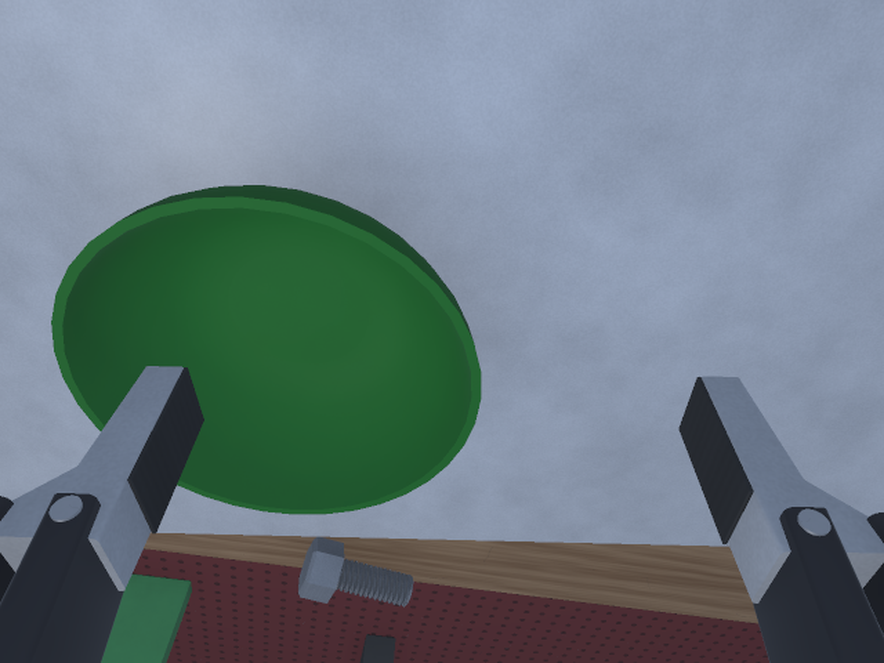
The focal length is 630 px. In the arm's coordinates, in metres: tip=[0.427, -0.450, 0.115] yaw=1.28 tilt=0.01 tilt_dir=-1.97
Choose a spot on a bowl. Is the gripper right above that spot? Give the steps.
Bowl: pixel (276, 346)
Going straight down, the gripper lands at: (448, 208)
Gap right in the picture ≈ -0.062 m
Gap up in the picture ≈ -0.055 m
Picture right, in the arm's axes = (cos(yaw), sin(yaw)) = (cos(1.28), sin(1.28)) = (0.287, 0.958)
Picture up, in the arm's axes = (-sin(yaw), cos(yaw)) = (-0.958, 0.287)
Move = gap right · picture right + gap up · picture up = -0.062 · (0.287, 0.958) + (-0.055) · (-0.958, 0.287) = (0.035, -0.075) m
New position = tip + move = (0.427, -0.450) + (0.035, -0.075) = (0.462, -0.525) m
Distance to move = √(0.035² + (-0.075)²) = 0.083 m
Lined up (within 0.02 m)? 0.083 ≥ 0.02, so no
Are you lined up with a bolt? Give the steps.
Bolt: pixel (348, 576)
Going straight down, the gripper lands at: (448, 208)
Gap right in the picture ≈ -0.045 m
Gap up in the picture ≈ -0.192 m
Picture right, in the arm's axes = (cos(yaw), sin(yaw)) = (cos(1.28), sin(1.28)) = (0.287, 0.958)
Picture up, in the arm's axes = (-sin(yaw), cos(yaw)) = (-0.958, 0.287)
Move = gap right · picture right + gap up · picture up = -0.045 · (0.287, 0.958) + (-0.192) · (-0.958, 0.287) = (0.171, -0.098) m
New position = tip + move = (0.427, -0.450) + (0.171, -0.098) = (0.598, -0.548) m
Distance to move = √(0.171² + (-0.098)²) = 0.197 m
Lined up (within 0.02 m)? 0.197 ≥ 0.02, so no
